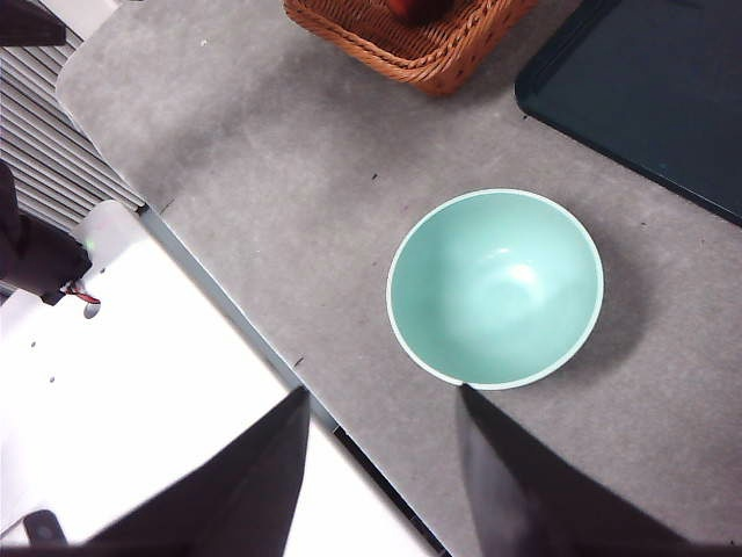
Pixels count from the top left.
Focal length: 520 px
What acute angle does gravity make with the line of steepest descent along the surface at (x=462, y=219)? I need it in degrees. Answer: 14
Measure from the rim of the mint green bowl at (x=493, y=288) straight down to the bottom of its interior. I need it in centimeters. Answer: 6.4
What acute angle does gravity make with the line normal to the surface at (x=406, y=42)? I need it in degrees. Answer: 1
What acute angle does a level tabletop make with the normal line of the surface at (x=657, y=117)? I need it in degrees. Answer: 89
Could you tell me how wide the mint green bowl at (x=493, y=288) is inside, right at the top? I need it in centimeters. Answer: 11.2
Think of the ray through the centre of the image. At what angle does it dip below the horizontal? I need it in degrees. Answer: 59
